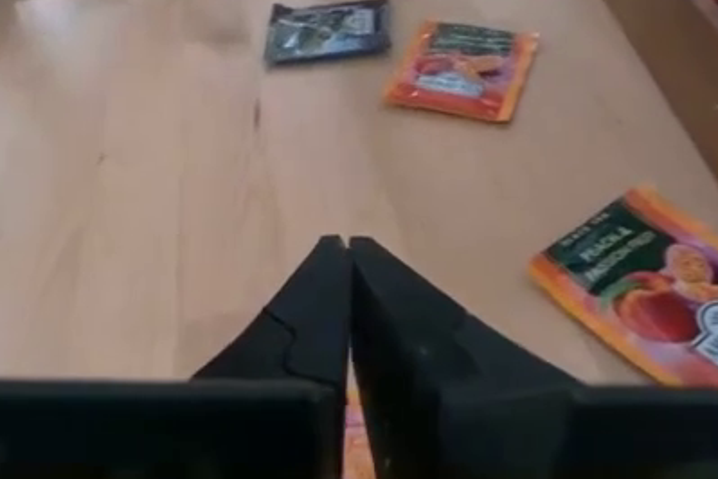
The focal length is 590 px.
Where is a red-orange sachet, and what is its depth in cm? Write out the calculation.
Pixel: (461, 74)
Edge pixels: (406, 58), (525, 79)
Span in the image = sqrt((525 - 406)^2 + (79 - 58)^2) = 121 px
True span: about 6.3 cm
Distance from the camera = focal length * true span / span in the image = 590 * 6.3 / 121 = 30.7 cm
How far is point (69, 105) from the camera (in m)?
0.361
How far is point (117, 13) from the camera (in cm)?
44.3
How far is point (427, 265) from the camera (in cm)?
22.7
